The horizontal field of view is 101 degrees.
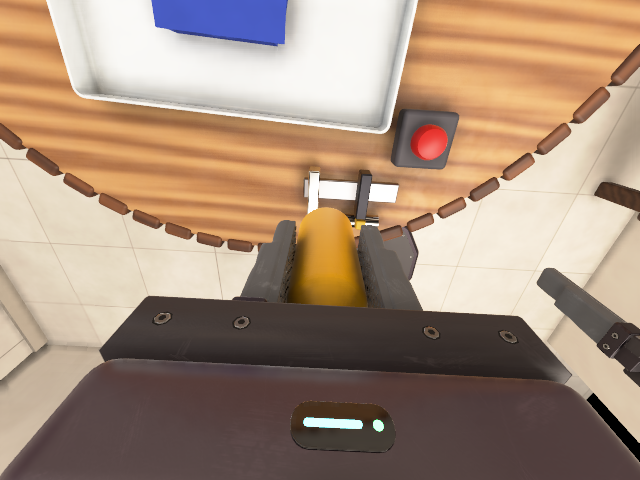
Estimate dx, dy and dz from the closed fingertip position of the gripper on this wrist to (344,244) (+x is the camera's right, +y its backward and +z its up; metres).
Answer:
(0.009, 0.017, -0.004)

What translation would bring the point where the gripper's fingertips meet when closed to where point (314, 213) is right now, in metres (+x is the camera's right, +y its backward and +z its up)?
(-0.008, -0.019, 0.016)

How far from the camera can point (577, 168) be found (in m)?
1.212

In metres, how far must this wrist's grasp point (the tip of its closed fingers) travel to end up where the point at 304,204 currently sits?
0.371

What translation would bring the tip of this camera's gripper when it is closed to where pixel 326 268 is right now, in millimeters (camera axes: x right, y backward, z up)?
(-2, 42, -15)

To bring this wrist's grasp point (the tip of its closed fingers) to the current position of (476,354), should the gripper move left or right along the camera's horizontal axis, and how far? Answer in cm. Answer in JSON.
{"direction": "right", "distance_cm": 3.4}

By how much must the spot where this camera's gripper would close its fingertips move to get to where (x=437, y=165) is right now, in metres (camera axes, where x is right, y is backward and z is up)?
(0.195, -0.283, 0.124)

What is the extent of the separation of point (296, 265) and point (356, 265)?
31 millimetres

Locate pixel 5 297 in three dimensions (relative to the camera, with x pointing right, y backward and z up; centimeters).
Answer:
(-184.9, -154.8, -33.8)

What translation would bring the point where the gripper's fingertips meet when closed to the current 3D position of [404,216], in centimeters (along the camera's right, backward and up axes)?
(16.7, -37.3, 4.6)

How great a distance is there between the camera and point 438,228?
1368 millimetres

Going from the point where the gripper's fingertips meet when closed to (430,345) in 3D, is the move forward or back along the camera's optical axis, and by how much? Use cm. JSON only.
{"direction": "back", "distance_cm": 9.7}

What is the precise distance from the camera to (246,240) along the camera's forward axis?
568 millimetres

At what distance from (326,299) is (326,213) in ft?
0.262

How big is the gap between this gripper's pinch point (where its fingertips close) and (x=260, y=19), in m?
0.368

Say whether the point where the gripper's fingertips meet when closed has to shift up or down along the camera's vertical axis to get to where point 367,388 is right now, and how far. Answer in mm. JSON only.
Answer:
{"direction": "down", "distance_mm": 33}

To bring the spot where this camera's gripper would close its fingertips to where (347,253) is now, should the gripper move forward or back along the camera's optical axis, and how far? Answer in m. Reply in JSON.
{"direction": "back", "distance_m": 0.024}

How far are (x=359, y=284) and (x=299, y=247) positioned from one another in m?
0.046

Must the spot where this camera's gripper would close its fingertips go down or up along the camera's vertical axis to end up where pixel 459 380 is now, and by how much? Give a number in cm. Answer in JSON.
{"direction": "down", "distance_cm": 3.3}

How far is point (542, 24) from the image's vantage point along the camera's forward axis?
1.268ft
